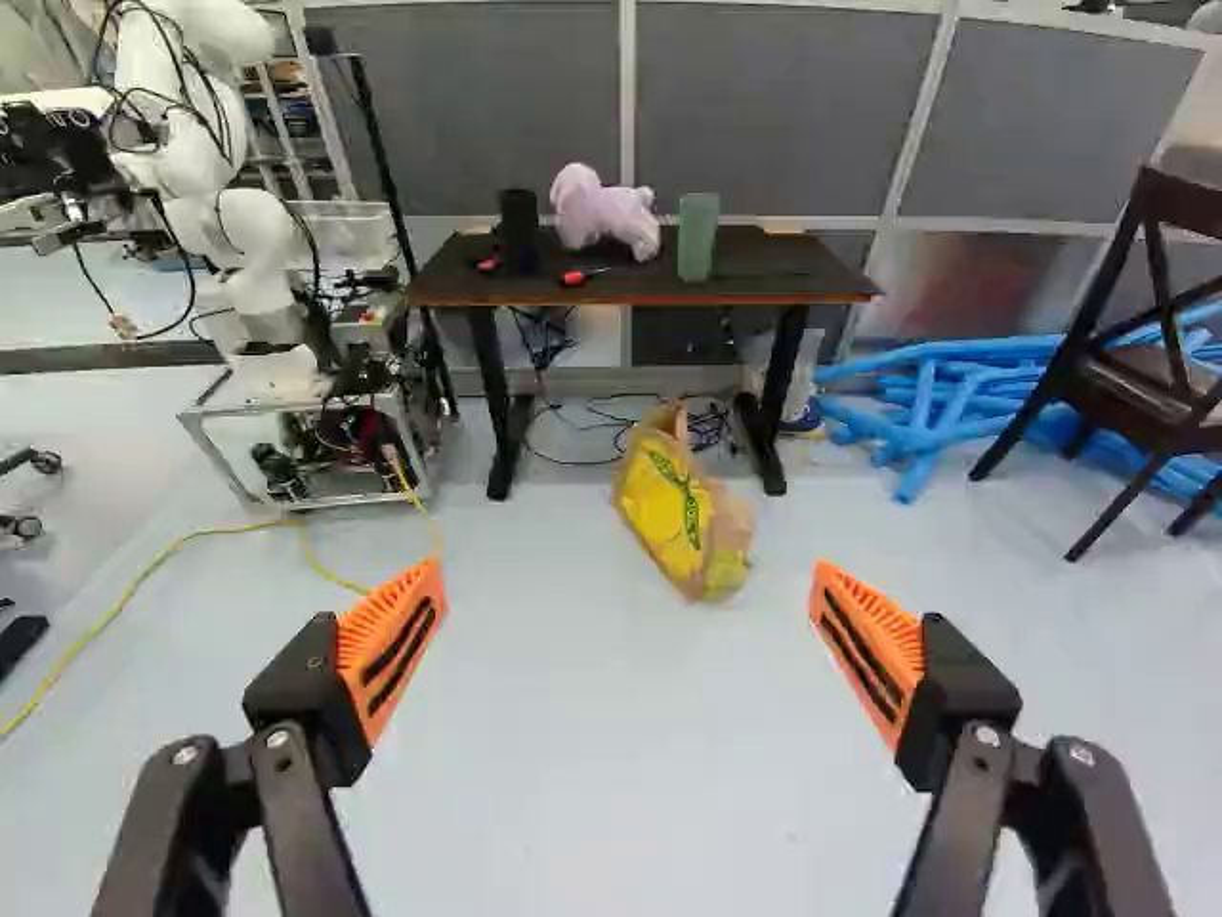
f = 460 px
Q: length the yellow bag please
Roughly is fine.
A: 489 millimeters
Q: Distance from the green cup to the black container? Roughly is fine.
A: 403 millimeters
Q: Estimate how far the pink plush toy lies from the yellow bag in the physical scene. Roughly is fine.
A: 751 millimeters
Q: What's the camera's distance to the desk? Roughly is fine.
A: 1017 millimeters
